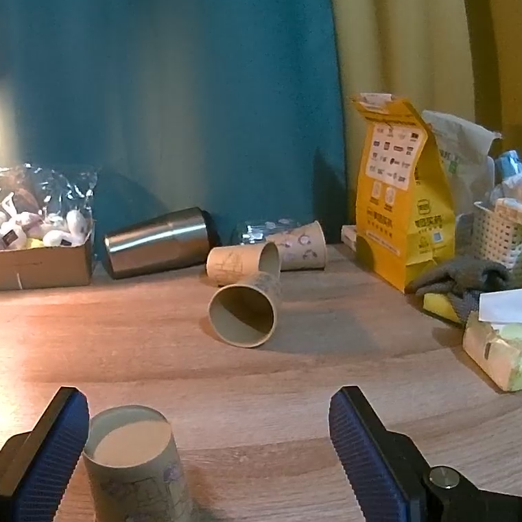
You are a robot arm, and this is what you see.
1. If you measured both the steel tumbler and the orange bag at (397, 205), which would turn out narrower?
The steel tumbler
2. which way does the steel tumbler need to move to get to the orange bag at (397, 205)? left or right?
Right
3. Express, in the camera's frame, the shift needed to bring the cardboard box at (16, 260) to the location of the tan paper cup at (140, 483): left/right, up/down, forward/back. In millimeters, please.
Right by 250 mm / down by 136 mm / back by 382 mm
